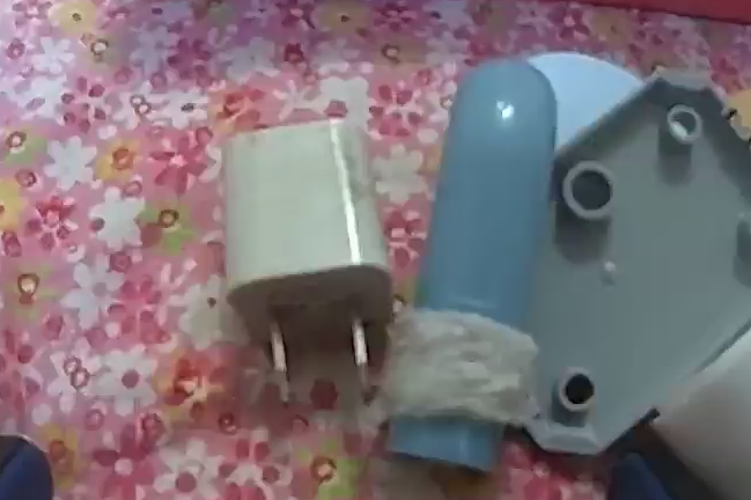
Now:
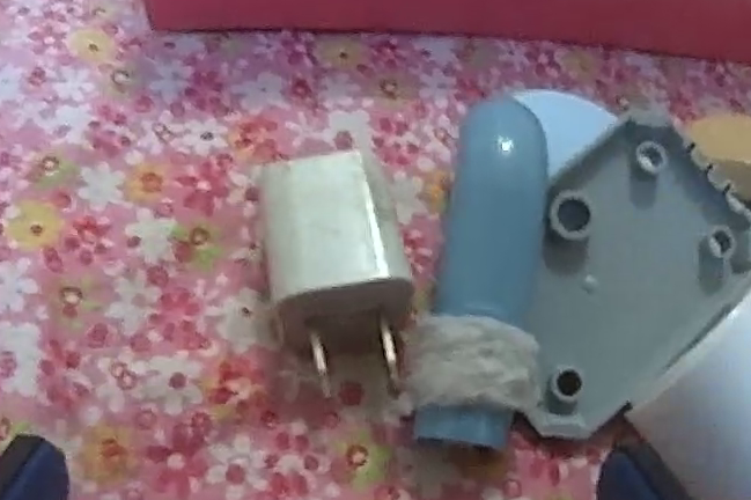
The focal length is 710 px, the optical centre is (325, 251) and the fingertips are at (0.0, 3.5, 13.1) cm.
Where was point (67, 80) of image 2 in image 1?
[46, 51]
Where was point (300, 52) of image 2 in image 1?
[296, 16]
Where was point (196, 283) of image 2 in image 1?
[161, 269]
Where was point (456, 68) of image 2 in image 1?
[469, 32]
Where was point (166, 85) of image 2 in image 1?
[148, 54]
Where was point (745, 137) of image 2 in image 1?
out of view
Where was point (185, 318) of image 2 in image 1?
[146, 309]
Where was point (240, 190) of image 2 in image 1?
[215, 166]
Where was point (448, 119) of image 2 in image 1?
[455, 86]
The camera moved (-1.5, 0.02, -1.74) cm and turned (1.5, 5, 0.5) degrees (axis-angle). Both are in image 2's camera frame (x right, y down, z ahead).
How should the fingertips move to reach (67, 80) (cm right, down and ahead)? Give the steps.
Same point in image 1: (46, 51)
Lens distortion: large, but it has little effect on this depth
Corrected for the turn = (46, 51) rotated by (-1.5, -5, -0.5) degrees = (-28, 66)
Parallax in x = -28 − 67 = -95 px
Pixels from centre = -28 − 325 = -353 px
Depth = (focal length × move right − pixels from centre × move ahead) / parallax = (710 × (-1.5) − (-353) × (-1.74)) / (-95) = (-1065 − 614.22) / (-95) = -1679.22 / (-95) = 17.7 cm
Right of the camera ≈ -6.9 cm
Down from the camera ≈ -4.5 cm
From the fingertips = (right, down, depth) − fingertips = (-6.9, -4.5, 17.7) − (0.0, 3.5, 13.1) = (-6.9, -8.0, 4.6) cm
If I closed now, would that point be between the fingertips? no
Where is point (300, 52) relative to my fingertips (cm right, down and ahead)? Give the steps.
Same point in image 1: (296, 16)
Lens distortion: small
Corrected for the turn = (296, 16) rotated by (-1.5, -5, -0.5) degrees = (232, 35)
Parallax in x = 232 − 300 = -68 px
Pixels from centre = 232 − 325 = -93 px
Depth = (focal length × move right − pixels from centre × move ahead) / parallax = (710 × (-1.5) − (-93) × (-1.74)) / (-68) = (-1065 − 161.82) / (-68) = -1226.82 / (-68) = 18.0 cm
Right of the camera ≈ -0.7 cm
Down from the camera ≈ -5.2 cm
From the fingertips = (right, down, depth) − fingertips = (-0.7, -5.2, 18.0) − (0.0, 3.5, 13.1) = (-0.7, -8.7, 4.9) cm
If I closed now, would that point be between the fingertips? no
